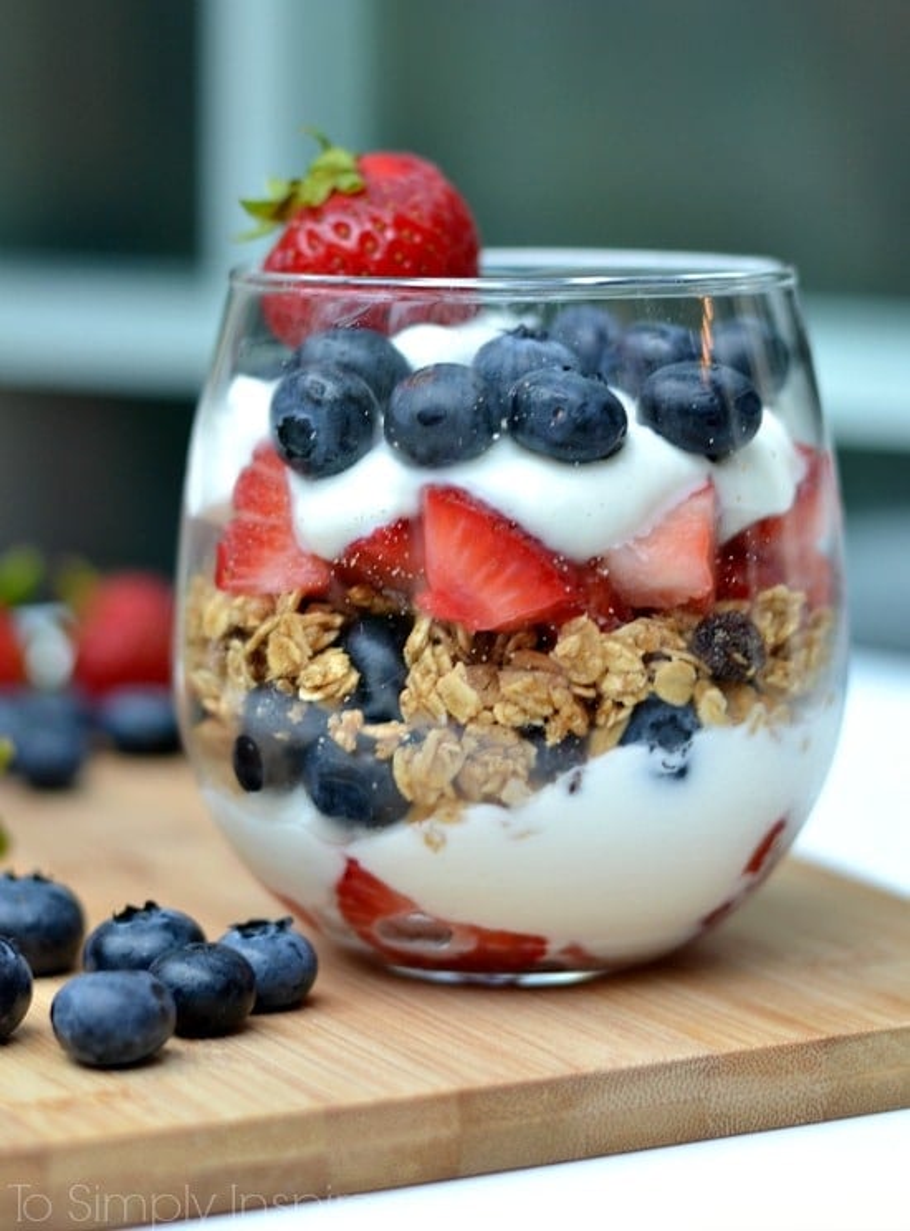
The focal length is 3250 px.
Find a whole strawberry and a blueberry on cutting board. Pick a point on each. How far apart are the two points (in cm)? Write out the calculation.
Whole strawberry: pixel (363, 227), depth ≈ 44.6 cm
Blueberry on cutting board: pixel (113, 1018), depth ≈ 40.0 cm
Difference in the image plane ≈ 10.7 cm
Depth difference = 44.6 − 40.0 = 4.6 cm
Straight-line distance = √(difference in the image plane² + depth difference²) = √(10.7² + 4.6²) = 11.6 cm
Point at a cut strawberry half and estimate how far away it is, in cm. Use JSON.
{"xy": [427, 932], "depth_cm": 43.8}
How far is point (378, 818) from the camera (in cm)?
42.7
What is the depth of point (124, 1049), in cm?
40.0
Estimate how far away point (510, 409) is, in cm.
41.6
